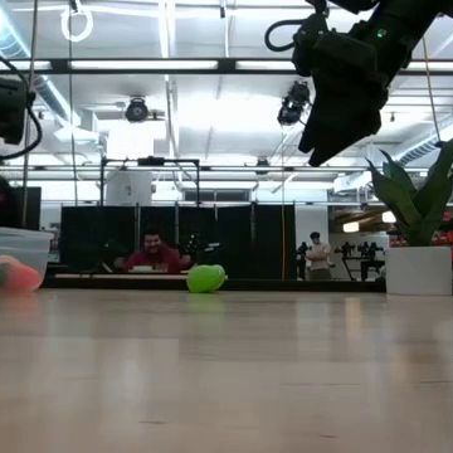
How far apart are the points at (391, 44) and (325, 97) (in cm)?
8.2
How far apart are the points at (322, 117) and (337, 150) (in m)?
0.074
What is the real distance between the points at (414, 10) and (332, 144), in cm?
14.7
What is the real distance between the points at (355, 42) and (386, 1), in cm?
10.5
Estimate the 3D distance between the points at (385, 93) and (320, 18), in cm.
10.6
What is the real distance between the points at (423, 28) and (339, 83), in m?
0.115
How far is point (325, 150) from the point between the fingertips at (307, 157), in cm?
3.6
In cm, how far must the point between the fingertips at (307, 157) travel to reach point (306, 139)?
3.7
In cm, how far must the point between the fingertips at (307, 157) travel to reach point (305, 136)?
3.8
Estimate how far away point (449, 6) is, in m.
0.420
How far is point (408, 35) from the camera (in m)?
0.403
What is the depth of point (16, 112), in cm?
49.0
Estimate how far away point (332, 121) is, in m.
0.408
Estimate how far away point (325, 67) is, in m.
0.463
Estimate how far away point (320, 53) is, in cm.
37.1
